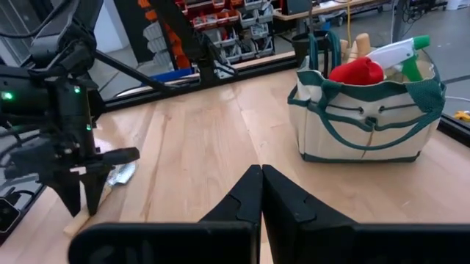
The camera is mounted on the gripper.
Question: After the wrist spins the camera 180 degrees about its viewing axis, where does the red glove at <361, 72> appear, right or left?
Answer: left

Question: If the centre marker had to be moved to sit on the red glove at <361, 72>, should the marker go left or right?
Answer: right

